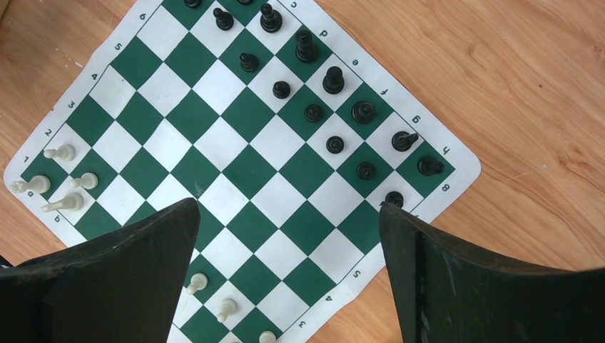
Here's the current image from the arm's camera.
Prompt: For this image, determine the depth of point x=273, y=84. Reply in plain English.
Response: It's 10.9 in away.

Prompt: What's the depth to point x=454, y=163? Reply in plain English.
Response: Roughly 10.5 in from the viewpoint.

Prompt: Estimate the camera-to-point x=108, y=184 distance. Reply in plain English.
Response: It's roughly 11.7 in from the lens.

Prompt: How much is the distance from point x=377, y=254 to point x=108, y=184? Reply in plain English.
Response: I get 10.5 in.

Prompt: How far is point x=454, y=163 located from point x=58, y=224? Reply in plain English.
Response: Just about 15.2 in.

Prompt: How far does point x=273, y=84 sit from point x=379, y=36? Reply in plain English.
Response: Roughly 4.0 in.

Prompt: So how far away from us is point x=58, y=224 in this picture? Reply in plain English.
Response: It's 12.1 in away.

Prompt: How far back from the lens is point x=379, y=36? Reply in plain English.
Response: 10.5 in from the camera.

